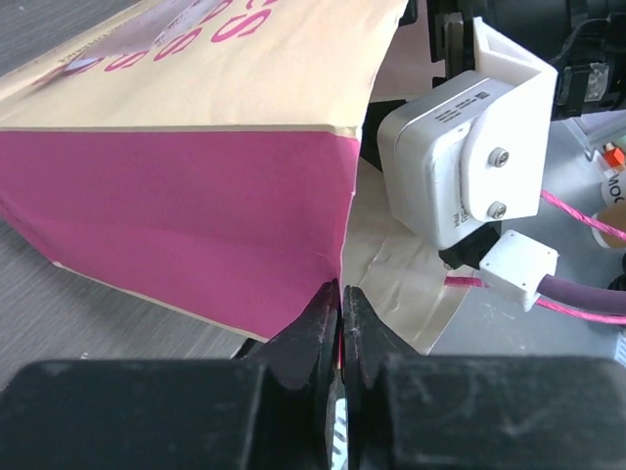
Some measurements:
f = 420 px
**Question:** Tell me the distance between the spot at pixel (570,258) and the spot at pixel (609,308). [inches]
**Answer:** 23.7

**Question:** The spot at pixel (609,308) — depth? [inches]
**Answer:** 4.4

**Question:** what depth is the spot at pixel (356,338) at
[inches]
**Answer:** 3.5

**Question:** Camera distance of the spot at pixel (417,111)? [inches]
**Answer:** 4.7

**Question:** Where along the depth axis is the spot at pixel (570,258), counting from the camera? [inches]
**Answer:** 24.5

